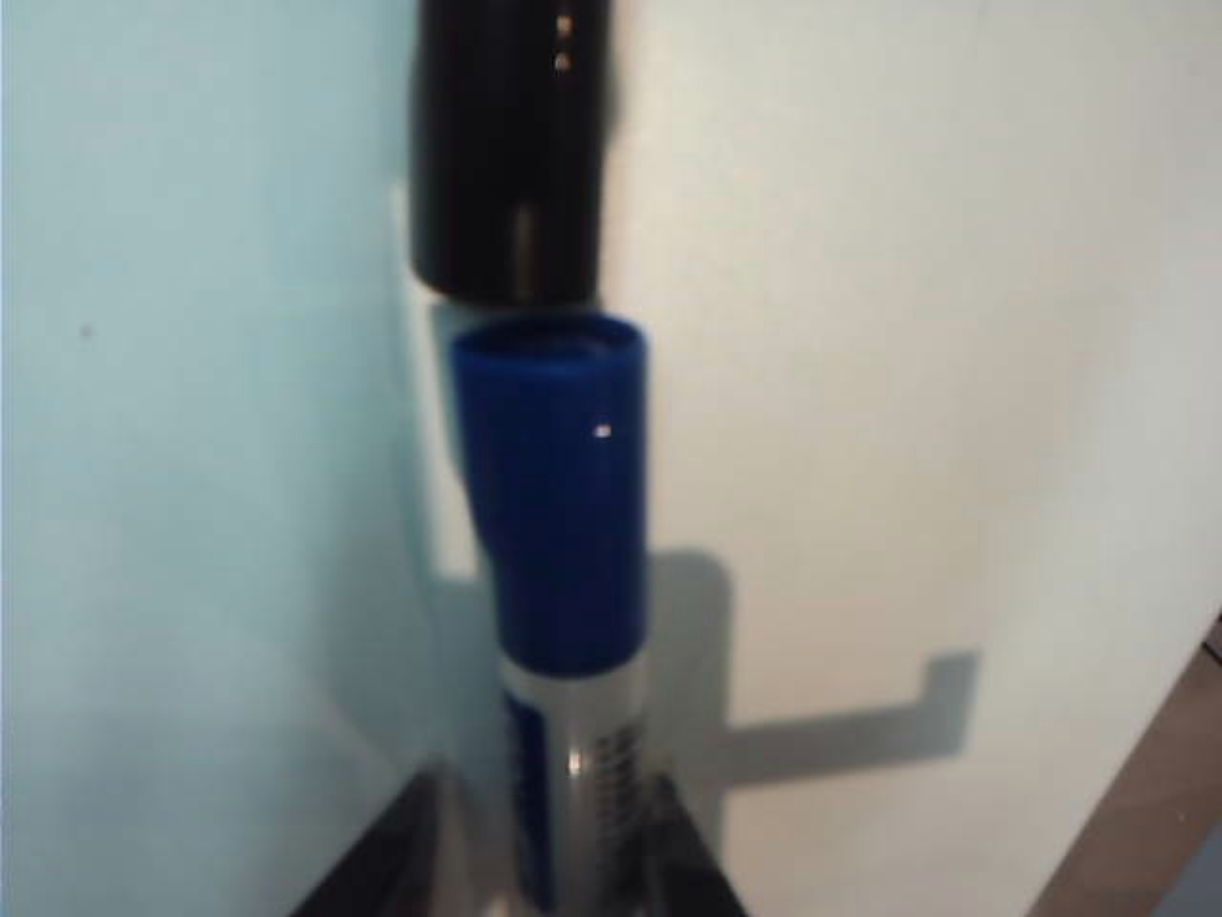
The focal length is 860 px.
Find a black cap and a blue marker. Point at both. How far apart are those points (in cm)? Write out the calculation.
Black cap: pixel (510, 71), depth ≈ 6.8 cm
Blue marker: pixel (548, 386), depth ≈ 7.3 cm
Difference in the image plane ≈ 2.4 cm
Depth difference = 7.3 - 6.8 = 0.5 cm
Distance = √(difference in the image plane² + depth difference²) = √(2.4² + 0.5²) = 2.5 cm
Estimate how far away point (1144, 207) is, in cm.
9.6
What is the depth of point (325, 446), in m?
0.09
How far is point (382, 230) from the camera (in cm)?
8.1
